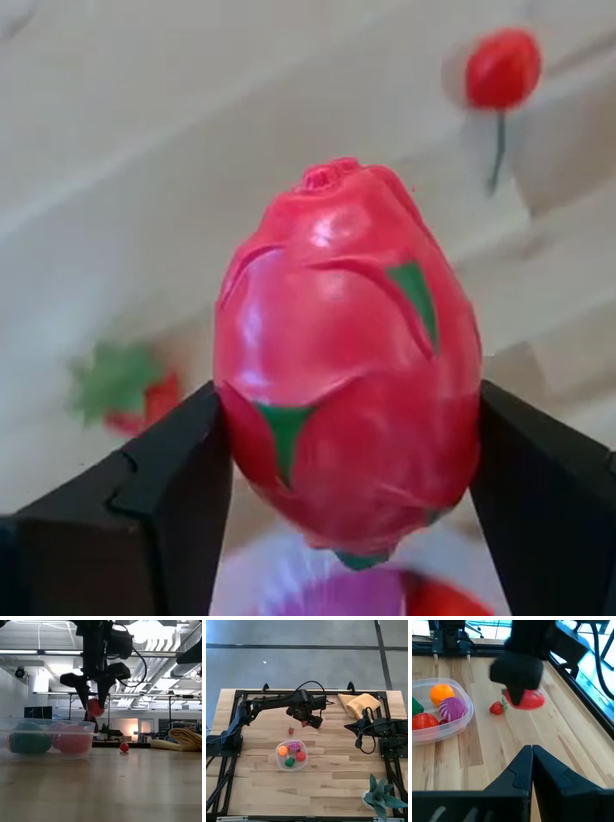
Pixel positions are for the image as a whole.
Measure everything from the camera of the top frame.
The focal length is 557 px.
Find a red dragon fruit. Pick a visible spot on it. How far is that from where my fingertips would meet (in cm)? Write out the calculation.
Where the fingertips would meet: at (358, 409), depth ≈ 11.0 cm
Red dragon fruit: at (345, 358), depth ≈ 8.2 cm
Ahead = object depth − fingertip depth = 8.2 − 11.0 = -2.8 cm
Right of the fingertips ≈ -0.5 cm
Down from the fingertips ≈ -1.2 cm
Straight-line distance = √(ahead² + right² + down²) = √((-2.8)² + (-0.5)² + (-1.2)²) = 3.1 cm
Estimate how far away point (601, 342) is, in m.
0.221
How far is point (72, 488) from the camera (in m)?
0.065
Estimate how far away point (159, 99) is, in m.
0.192
